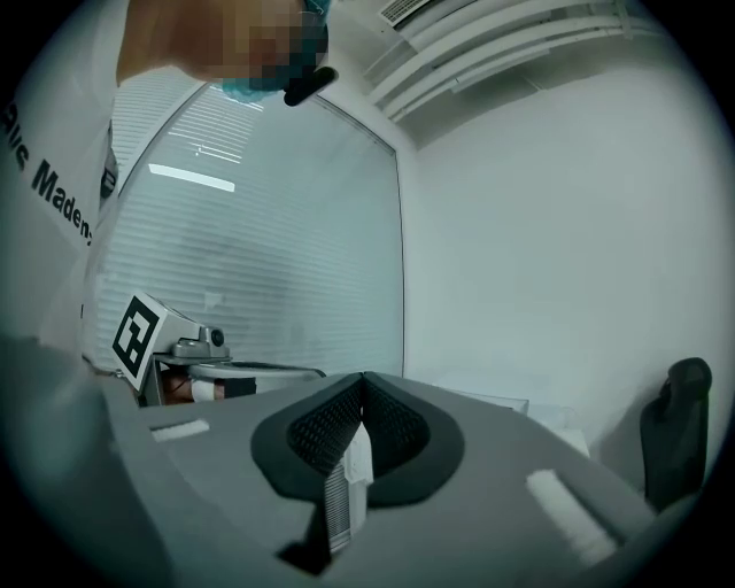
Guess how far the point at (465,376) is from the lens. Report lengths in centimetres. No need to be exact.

87

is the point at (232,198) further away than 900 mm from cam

no

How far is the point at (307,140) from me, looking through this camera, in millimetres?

591

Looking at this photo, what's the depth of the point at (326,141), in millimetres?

660

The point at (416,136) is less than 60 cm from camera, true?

no

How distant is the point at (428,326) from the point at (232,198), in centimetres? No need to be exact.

114

